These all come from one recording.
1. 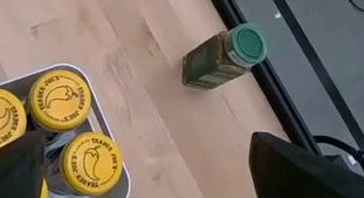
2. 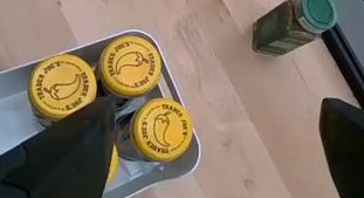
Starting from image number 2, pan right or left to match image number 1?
right
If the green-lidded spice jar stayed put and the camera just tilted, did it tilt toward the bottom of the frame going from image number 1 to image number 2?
yes
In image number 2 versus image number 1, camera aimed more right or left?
left
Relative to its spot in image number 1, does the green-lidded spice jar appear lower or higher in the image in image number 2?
higher
